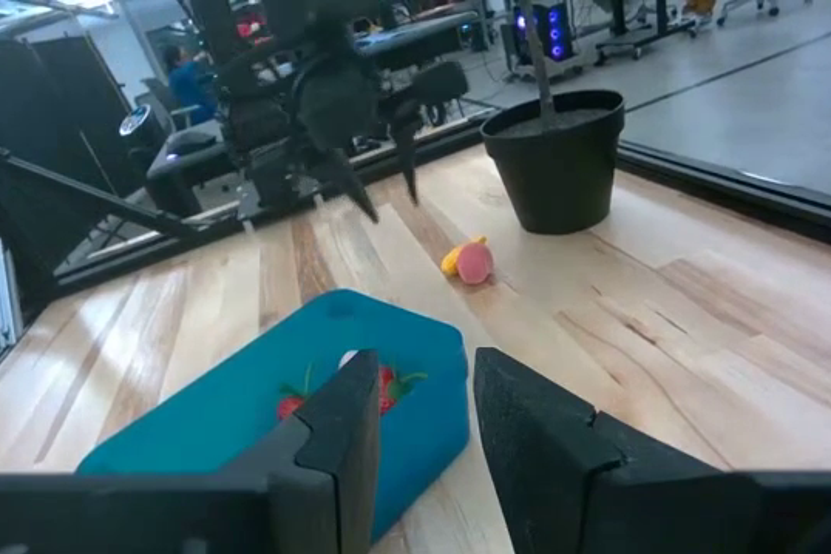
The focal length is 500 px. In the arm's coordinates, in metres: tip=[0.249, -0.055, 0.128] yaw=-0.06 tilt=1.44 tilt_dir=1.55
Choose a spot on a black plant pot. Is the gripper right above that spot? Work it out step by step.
Black plant pot: at (558, 159)
Going straight down, the gripper lands: below the image
Gap right in the image ~ 0.119 m
Gap up in the image ~ 0.317 m
Image right, in the arm's axes = (cos(yaw), sin(yaw)) = (cos(-0.06), sin(-0.06)) = (0.998, -0.060)
Image up, in the arm's axes = (-sin(yaw), cos(yaw)) = (0.060, 0.998)
Move = gap right * image right + gap up * image up = 0.119 * (0.998, -0.060) + 0.317 * (0.060, 0.998) = (0.138, 0.309) m
Goal = tip + move = (0.249, -0.055) + (0.138, 0.309) = (0.387, 0.254) m
Distance to move = sqrt(0.138**2 + 0.309**2) = 0.338 m
Lined up (within 0.02 m)? 0.338 >= 0.02, so no
